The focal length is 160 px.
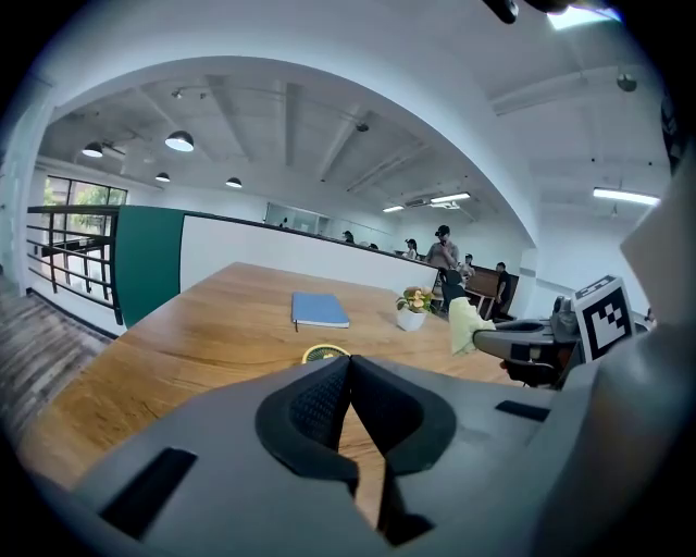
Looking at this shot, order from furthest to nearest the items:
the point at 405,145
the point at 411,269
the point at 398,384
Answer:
the point at 405,145
the point at 411,269
the point at 398,384

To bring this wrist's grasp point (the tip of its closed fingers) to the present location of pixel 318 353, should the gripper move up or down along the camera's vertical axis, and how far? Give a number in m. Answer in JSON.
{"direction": "down", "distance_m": 0.068}

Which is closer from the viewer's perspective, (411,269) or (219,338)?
(219,338)

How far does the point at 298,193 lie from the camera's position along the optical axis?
16.337ft

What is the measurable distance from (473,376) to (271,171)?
6.242 metres

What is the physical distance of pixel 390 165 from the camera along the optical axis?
361.5 cm

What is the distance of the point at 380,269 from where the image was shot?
1.107 meters

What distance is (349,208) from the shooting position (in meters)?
5.608

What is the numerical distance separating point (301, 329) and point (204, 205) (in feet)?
20.315

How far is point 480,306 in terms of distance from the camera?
348.0cm

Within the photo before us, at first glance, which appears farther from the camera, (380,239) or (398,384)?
(380,239)

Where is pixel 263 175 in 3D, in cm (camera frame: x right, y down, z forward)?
(-269.2, -327.9, 445.2)

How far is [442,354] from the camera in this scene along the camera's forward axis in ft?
1.302

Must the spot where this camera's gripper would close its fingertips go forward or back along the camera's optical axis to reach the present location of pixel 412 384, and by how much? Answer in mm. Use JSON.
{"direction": "back", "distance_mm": 42}

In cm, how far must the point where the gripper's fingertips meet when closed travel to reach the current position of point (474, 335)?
19.1

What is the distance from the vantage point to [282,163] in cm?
456.5

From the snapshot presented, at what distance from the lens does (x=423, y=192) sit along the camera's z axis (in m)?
4.345

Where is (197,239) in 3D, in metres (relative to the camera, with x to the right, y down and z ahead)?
(-0.828, -0.209, 0.709)

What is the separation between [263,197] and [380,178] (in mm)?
3691

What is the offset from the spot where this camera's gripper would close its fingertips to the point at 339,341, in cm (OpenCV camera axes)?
(-2.6, 9.2, 25.5)

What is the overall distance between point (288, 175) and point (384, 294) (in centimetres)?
554.0

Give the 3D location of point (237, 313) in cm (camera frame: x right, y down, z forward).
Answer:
(-26.3, 8.6, 34.6)

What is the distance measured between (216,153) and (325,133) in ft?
11.360

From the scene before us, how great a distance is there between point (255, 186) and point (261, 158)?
0.944 m

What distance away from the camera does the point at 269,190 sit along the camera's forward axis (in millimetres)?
4654

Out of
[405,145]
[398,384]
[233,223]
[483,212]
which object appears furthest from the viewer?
[483,212]
